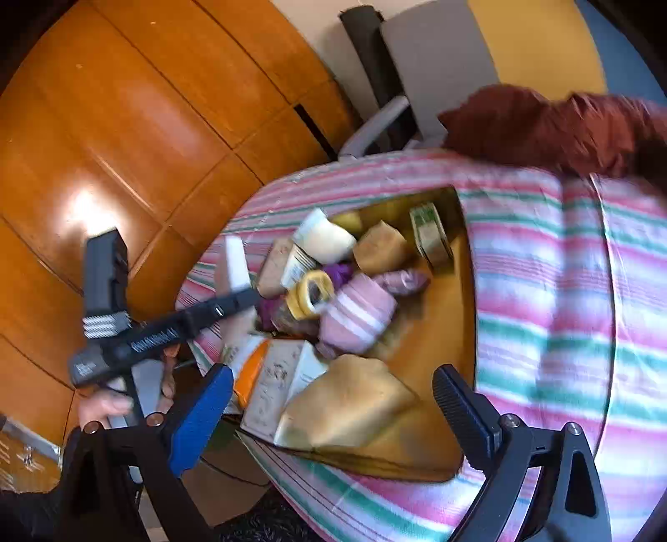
Operator: From the camera's viewpoint, is the spot at (236, 347) closer in than the spot at (333, 320)?
Robot: No
Operator: From the camera's viewpoint, is the spot at (273, 482) closer in than the spot at (505, 333)?
Robot: No
Operator: From the camera's viewpoint, is the spot at (269, 93) closer in than the spot at (306, 240)?
Robot: No
